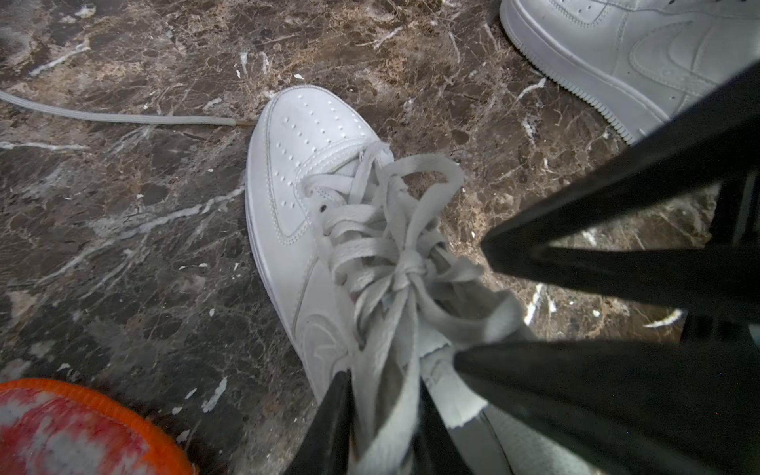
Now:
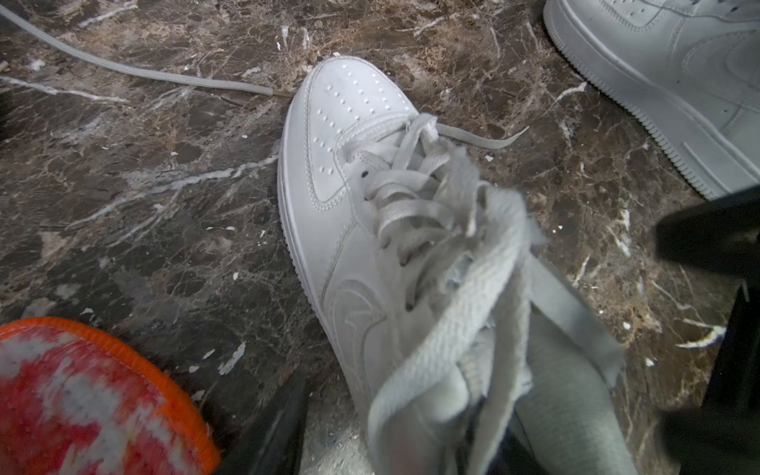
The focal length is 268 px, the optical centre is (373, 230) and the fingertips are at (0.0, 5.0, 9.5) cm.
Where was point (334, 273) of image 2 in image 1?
[301, 307]
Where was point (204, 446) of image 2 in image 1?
out of view
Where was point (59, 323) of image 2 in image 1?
[35, 384]
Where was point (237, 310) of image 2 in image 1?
[216, 346]
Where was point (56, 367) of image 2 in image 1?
[36, 427]
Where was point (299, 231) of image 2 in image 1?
[268, 265]
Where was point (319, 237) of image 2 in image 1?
[286, 270]
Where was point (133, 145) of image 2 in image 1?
[97, 192]
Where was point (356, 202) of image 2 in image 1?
[316, 237]
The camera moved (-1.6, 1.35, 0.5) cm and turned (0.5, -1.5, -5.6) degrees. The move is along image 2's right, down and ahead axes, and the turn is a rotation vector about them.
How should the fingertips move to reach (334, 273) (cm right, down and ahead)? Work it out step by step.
Same point in image 1: (301, 307)
Lens distortion: small
Corrected for the turn = (301, 307) rotated by (-0.5, 1.5, 5.6) degrees = (301, 302)
Disparity in x = 301 - 334 = -33 px
Pixels from centre = 301 - 373 = -72 px
Depth = (focal length * move right - pixels from centre * move ahead) / disparity = (268 * (-1.6) - (-72) * 0.5) / (-33) = (-428.8 - (-36)) / (-33) = -392.8 / (-33) = 11.9 cm
Right of the camera = (x - centre x) * depth / focal length = (334 - 373) * 11.9 / 268 = -1.7 cm
Down from the camera = (y - centre y) * depth / focal length = (273 - 230) * 11.9 / 268 = 1.9 cm
Offset = (right, down, depth) - fingertips = (-1.7, 1.9, 11.9) - (0.0, 5.0, 9.5) = (-1.7, -3.1, 2.4) cm
Between the fingers? no
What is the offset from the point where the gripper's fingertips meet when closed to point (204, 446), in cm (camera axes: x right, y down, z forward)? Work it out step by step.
Same point in image 1: out of view, so can't triangulate
Estimated depth: about 12.6 cm
Right of the camera: about -8.0 cm
Down from the camera: about 9.6 cm
Offset = (right, down, depth) - fingertips = (-8.0, 9.6, 12.6) - (0.0, 5.0, 9.5) = (-8.0, 4.6, 3.1) cm
Between the fingers? no
